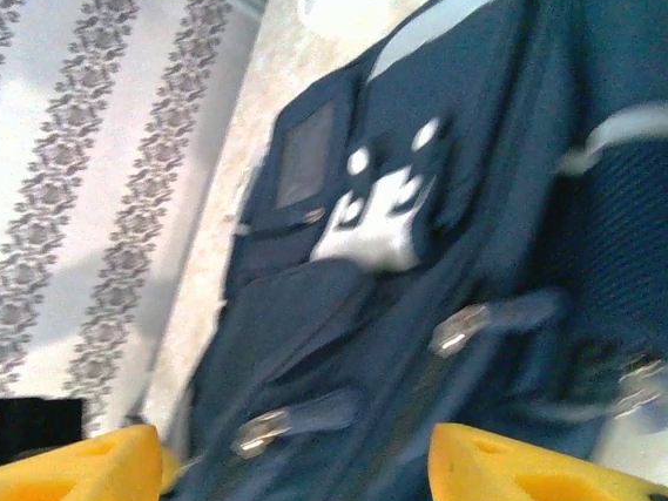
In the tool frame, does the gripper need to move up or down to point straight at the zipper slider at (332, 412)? In the end effector's frame, the vertical direction toward the zipper slider at (332, 412) is down.
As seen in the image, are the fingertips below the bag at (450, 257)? Yes.
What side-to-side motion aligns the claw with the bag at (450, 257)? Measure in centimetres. About 6.7 cm right, I think.
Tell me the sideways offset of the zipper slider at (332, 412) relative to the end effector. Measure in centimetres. Roughly 1.5 cm right for the zipper slider at (332, 412).
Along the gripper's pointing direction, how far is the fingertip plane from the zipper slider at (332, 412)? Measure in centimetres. The zipper slider at (332, 412) is 6.3 cm ahead.
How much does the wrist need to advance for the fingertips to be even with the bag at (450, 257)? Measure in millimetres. 110 mm more.
